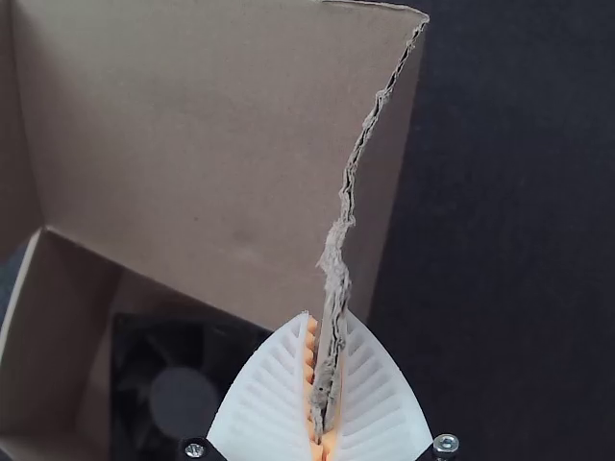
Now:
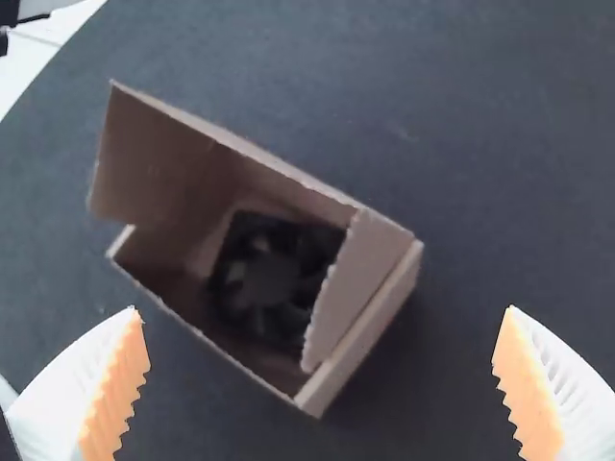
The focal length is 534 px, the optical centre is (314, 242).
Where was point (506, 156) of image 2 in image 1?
[525, 166]
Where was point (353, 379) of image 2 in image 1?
out of view
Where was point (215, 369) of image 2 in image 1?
out of view
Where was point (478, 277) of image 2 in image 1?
[489, 371]
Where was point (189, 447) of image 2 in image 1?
out of view
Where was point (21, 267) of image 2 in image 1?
out of view
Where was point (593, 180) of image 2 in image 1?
out of view
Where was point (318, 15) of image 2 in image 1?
out of view
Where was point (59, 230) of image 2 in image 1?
out of view
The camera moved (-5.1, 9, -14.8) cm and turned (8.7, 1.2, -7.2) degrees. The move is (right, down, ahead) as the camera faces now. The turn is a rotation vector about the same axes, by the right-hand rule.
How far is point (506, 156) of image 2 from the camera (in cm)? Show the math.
Match in image 1: (525, 166)
Lens distortion: too large to triangulate
Estimated depth ~ 43.2 cm
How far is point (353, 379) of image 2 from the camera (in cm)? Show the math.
Match in image 1: out of view, so can't triangulate
Estimated depth ~ 37.5 cm
